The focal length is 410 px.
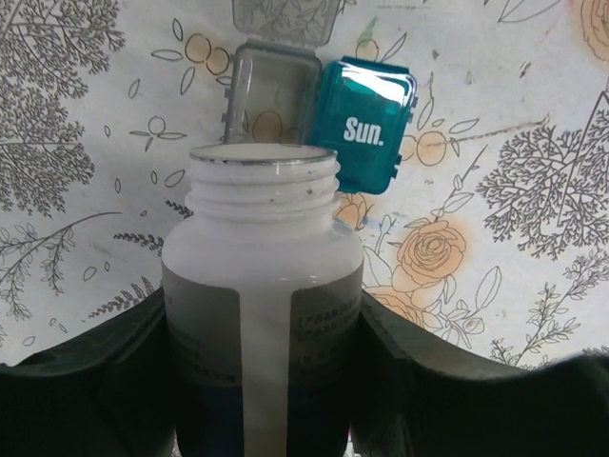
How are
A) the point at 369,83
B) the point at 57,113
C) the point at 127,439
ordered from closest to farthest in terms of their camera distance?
1. the point at 127,439
2. the point at 369,83
3. the point at 57,113

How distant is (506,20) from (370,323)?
0.371 ft

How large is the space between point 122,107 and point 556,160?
0.531 ft

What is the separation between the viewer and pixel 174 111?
14.8 cm

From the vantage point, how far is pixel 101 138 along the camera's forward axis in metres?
0.150

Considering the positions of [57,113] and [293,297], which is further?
[57,113]

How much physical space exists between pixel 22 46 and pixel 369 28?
0.402 feet

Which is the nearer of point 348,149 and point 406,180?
point 348,149

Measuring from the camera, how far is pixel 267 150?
93mm

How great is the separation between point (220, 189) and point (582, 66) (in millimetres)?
138

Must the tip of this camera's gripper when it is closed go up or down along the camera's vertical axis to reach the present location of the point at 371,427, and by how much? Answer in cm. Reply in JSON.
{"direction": "down", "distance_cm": 2.4}

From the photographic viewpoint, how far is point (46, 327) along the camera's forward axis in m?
0.180

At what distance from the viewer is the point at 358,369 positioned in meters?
0.104

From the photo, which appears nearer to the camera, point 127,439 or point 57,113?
point 127,439

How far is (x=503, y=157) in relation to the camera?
15.8 cm

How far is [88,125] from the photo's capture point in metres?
0.148

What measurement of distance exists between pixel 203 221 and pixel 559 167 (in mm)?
139

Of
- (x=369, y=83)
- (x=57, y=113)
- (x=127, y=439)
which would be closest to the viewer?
(x=127, y=439)

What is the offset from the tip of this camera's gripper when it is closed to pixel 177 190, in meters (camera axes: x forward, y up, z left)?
(0.010, 0.035, 0.035)

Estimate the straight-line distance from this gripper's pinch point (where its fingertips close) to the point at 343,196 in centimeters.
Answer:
4.6

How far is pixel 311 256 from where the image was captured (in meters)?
0.086

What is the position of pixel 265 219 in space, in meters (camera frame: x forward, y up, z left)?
(0.083, 0.002, 0.008)

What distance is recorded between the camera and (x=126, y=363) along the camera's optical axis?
74 mm

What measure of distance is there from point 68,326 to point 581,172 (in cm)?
22.3

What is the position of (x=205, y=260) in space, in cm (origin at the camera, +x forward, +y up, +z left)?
(8.3, -0.7, 2.1)

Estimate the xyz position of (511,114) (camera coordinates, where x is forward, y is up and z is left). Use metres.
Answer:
(0.153, 0.041, -0.074)

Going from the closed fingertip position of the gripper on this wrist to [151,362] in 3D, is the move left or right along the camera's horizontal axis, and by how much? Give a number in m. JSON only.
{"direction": "left", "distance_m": 0.020}
